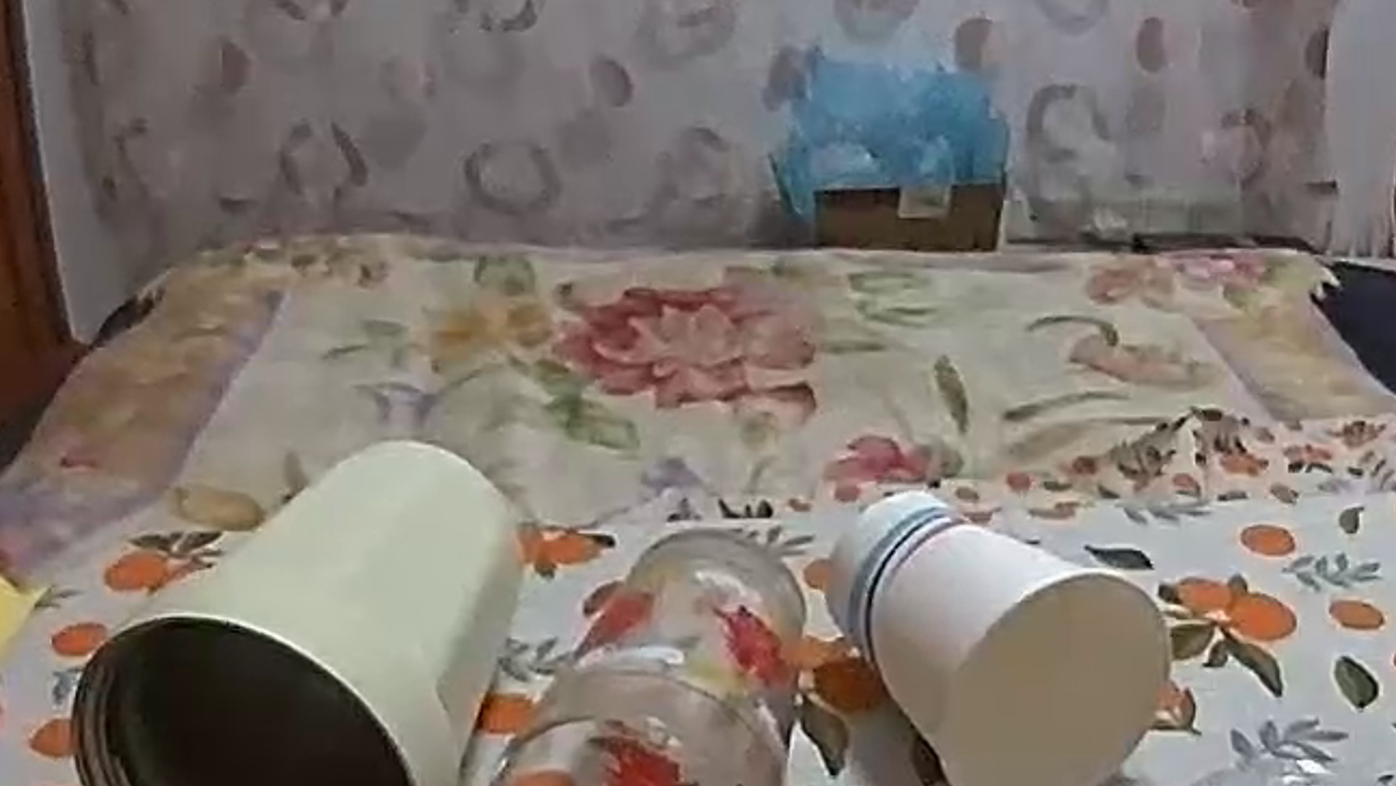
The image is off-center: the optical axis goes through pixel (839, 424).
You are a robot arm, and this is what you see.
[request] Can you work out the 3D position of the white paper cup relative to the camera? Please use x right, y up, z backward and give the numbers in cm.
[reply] [4.0, -5.3, -31.9]
